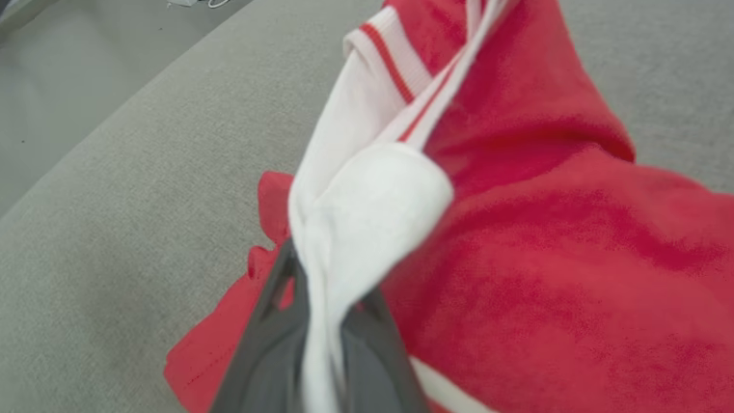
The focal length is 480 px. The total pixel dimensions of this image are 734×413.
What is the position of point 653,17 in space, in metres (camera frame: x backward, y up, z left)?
(-0.268, 0.101, -0.153)

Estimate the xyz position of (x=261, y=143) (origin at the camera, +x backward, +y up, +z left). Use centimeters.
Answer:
(-29.2, 3.9, 6.5)

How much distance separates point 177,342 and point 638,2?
0.310m

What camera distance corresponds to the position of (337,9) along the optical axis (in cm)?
40.7

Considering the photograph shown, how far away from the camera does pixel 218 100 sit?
354mm

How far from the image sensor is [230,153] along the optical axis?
29.7 centimetres

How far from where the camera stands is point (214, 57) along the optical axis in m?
0.422

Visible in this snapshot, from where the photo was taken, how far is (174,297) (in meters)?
0.233

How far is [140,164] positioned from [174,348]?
0.169 metres

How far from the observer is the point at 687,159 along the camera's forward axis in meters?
0.194

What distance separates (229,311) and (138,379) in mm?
56

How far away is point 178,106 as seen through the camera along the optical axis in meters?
0.371

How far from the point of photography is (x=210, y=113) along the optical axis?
1.131 ft

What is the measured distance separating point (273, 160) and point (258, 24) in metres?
0.223

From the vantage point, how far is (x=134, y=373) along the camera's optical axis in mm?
215

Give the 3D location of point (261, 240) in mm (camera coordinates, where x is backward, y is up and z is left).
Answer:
(-235, -17, 53)
